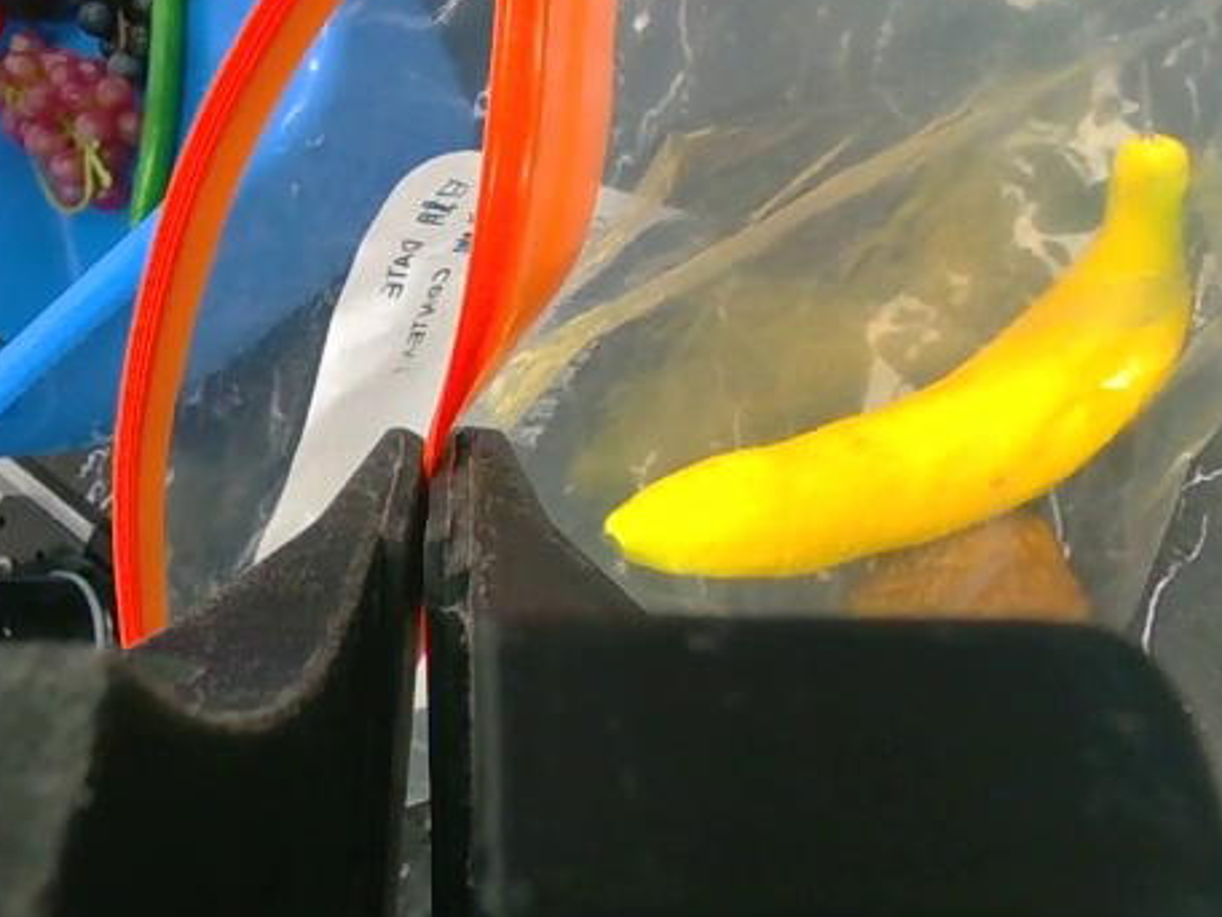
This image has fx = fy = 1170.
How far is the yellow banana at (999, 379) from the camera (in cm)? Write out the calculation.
Actual span ≈ 14.0 cm
Endpoints: (726, 576), (1183, 248)
Apparent span = √((1183 - 726)² + (576 - 248)²) = 563 px
Depth = focal length × actual span / apparent span = 1170 × 14.0 / 563 = 29.1 cm
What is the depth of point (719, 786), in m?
0.031
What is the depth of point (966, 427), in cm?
28.9
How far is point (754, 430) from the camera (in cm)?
37.8
